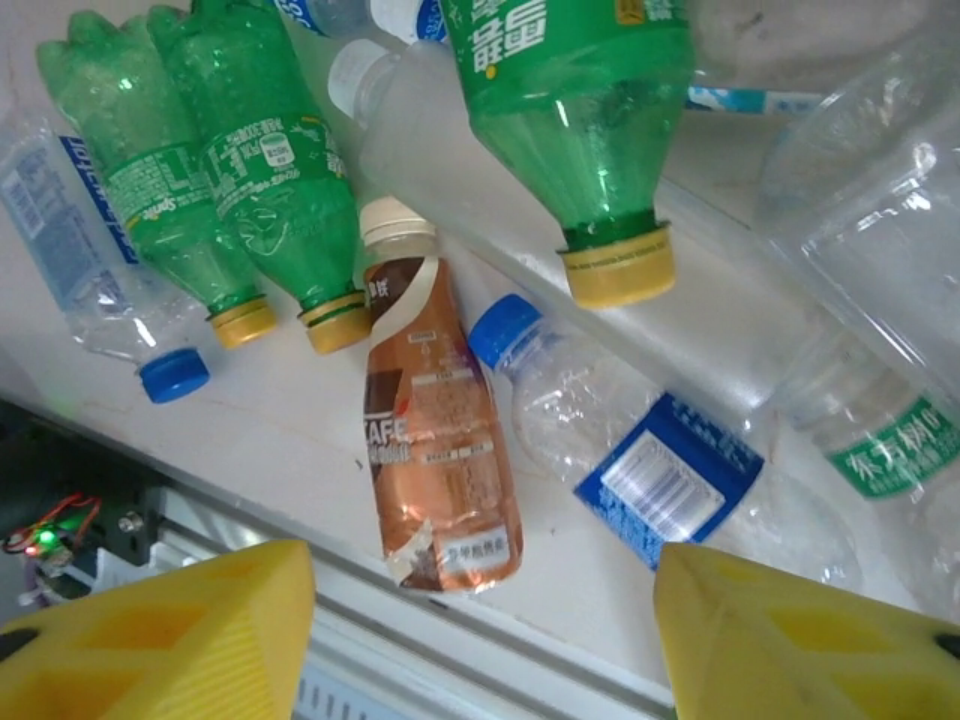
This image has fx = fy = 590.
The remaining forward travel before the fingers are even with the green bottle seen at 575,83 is 3.2 inches.
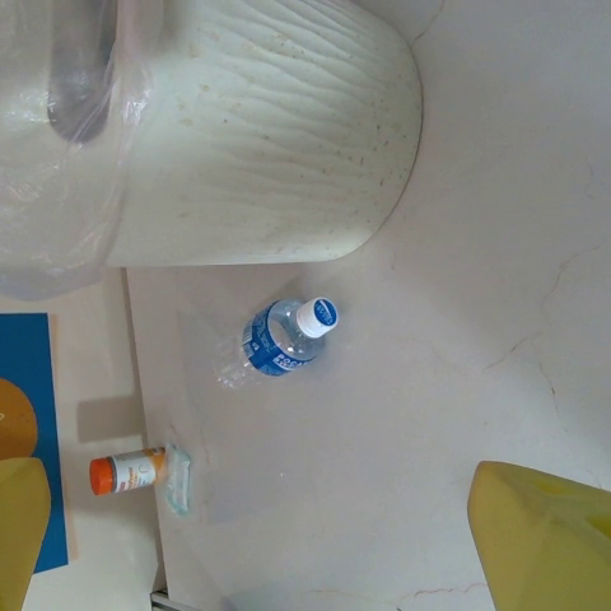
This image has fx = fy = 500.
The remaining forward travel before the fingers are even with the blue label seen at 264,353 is 12.4 inches.
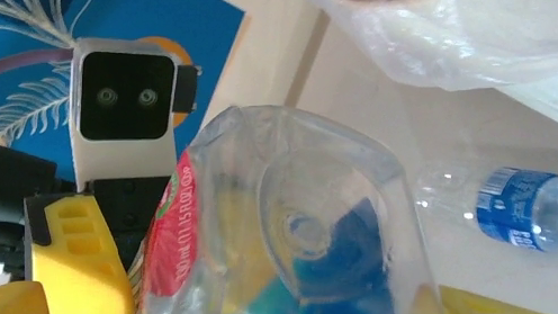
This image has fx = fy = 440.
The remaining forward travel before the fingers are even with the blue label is 8.9 inches.
